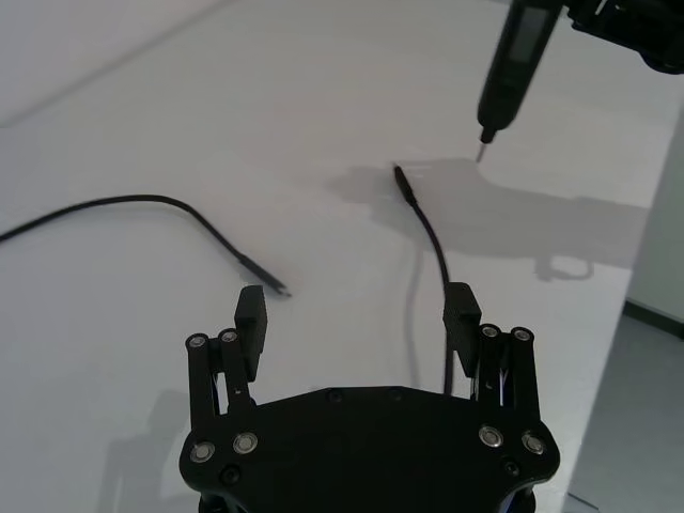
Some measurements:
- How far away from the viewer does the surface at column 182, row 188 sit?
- ~0.313 m
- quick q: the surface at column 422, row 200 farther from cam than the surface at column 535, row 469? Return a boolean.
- true
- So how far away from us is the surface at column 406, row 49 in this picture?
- ~0.524 m
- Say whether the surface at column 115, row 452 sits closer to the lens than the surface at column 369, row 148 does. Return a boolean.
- true
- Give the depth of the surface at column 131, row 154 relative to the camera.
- ~0.337 m
